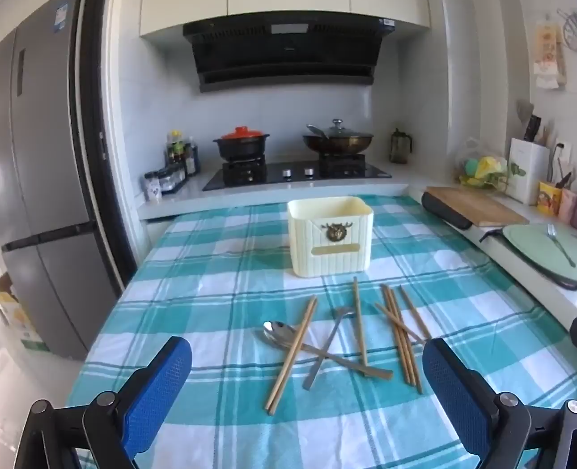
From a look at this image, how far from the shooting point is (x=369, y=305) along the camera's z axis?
0.45 meters

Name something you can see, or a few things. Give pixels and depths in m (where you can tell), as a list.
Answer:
- metal spoon [279,332]: 0.386 m
- cream utensil holder [330,238]: 0.514 m
- lidded wok [338,139]: 1.063 m
- teal checked tablecloth [263,457]: 0.222 m
- refrigerator [40,189]
- red-lidded pot [241,142]: 1.095 m

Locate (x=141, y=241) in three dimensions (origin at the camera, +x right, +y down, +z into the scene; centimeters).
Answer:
(-56.0, 1.5, 94.8)

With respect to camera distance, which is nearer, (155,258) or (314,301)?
(314,301)

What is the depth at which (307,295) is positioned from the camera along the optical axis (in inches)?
19.40

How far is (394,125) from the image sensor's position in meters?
1.42

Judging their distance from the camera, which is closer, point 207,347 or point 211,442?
point 211,442

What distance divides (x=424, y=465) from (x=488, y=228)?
0.59m

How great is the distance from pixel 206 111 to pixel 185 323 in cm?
123.6

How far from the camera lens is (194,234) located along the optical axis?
0.79 meters

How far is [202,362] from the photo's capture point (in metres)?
0.36

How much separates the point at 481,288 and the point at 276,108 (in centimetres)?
127.8

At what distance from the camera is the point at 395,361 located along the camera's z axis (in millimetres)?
334

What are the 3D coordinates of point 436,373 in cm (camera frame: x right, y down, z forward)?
(5.7, 5.3, 8.5)

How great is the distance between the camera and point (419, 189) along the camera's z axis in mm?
905

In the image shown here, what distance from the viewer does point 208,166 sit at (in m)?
1.45

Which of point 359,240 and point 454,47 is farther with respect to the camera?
point 454,47
